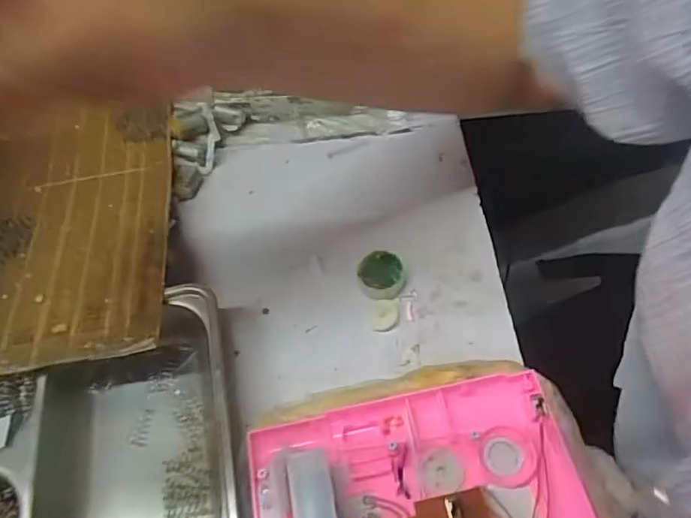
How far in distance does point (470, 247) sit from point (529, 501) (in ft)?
0.602

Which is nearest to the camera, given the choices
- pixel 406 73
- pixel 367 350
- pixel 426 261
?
pixel 406 73

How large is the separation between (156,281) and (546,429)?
0.830 ft

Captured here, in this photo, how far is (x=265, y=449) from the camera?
281 millimetres

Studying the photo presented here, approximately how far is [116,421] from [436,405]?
20.0 cm

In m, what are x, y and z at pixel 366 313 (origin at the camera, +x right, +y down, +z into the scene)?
(0.014, 0.038, 0.366)

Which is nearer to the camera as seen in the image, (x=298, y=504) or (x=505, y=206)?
(x=298, y=504)

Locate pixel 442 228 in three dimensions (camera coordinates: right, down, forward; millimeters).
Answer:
(75, -24, 404)

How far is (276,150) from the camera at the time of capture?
465mm

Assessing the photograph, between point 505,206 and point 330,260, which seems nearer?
point 330,260

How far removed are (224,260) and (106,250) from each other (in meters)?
0.082

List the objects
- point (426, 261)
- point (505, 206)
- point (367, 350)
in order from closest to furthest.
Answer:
point (367, 350)
point (426, 261)
point (505, 206)

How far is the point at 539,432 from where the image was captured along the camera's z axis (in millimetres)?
284

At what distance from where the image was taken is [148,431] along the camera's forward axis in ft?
1.069

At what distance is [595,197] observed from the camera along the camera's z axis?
0.928 m

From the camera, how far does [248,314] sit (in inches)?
14.75

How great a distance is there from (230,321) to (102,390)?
9.3 cm

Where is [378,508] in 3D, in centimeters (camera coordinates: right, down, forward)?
(1.7, 12.8, 26.8)

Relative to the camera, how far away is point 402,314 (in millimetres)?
364

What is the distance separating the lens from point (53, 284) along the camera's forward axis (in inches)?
13.58

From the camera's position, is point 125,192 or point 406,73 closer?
point 406,73

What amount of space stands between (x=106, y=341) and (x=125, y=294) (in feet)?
0.111

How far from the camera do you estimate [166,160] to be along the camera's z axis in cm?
42.9
